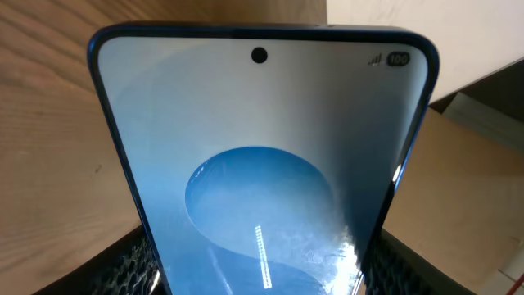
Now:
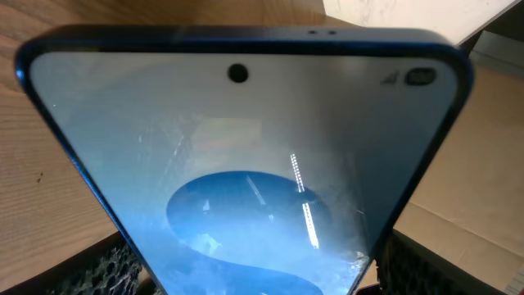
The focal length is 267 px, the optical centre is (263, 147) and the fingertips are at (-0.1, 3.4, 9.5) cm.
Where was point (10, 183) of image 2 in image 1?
[72, 174]
